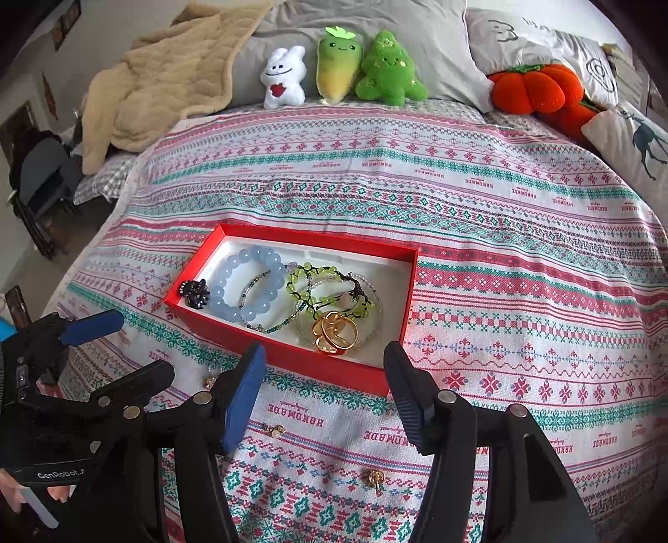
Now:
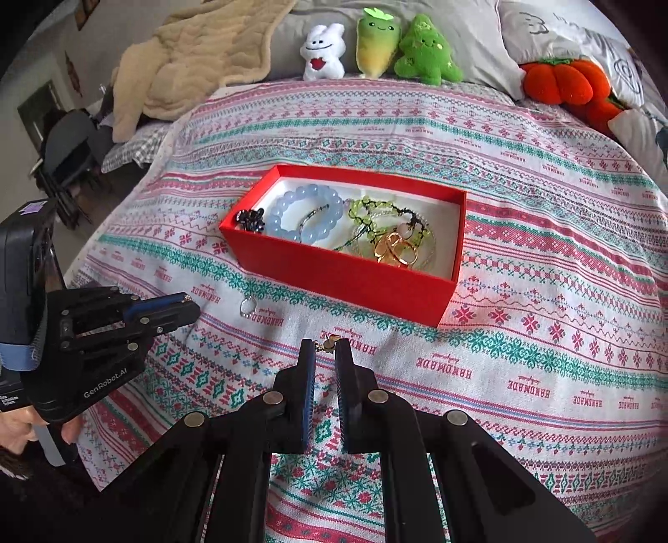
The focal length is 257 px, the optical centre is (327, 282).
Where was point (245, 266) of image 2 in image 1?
[197, 332]
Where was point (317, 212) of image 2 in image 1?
[260, 279]
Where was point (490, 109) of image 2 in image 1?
[455, 131]
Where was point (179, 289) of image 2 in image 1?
[138, 354]
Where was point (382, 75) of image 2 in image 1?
[344, 99]
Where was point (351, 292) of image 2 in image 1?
[295, 368]
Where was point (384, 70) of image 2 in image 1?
[346, 93]
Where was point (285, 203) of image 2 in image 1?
[229, 269]
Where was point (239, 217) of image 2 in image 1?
[182, 289]
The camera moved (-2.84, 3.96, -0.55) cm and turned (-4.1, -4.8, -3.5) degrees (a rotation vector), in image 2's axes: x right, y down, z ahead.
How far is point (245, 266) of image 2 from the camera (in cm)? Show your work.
Match in image 1: (197, 332)
Lens distortion: too large to triangulate
Depth ≈ 23.1 cm
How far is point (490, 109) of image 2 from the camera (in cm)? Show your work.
Match in image 1: (455, 131)
Lens distortion: too large to triangulate
Depth ≈ 29.2 cm
